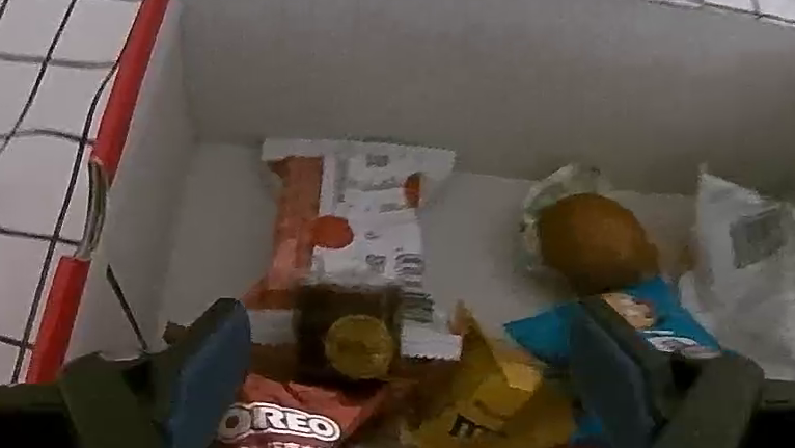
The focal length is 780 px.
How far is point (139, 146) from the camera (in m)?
0.219
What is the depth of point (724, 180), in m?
0.317
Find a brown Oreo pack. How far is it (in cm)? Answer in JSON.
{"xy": [286, 440], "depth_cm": 20.3}
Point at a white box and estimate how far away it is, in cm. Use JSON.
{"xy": [483, 29], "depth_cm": 26.7}
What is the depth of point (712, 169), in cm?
31.4
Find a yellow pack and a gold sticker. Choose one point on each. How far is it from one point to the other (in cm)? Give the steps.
Yellow pack: pixel (488, 396), depth: about 23.4 cm
Gold sticker: pixel (355, 333), depth: about 21.9 cm
Gap in the image plane: about 4.8 cm
Depth gap = 23.4 - 21.9 = 1.5 cm
Straight-line distance = sqrt(gap in the image plane^2 + depth gap^2) = sqrt(4.8^2 + 1.5^2) = 5.0 cm
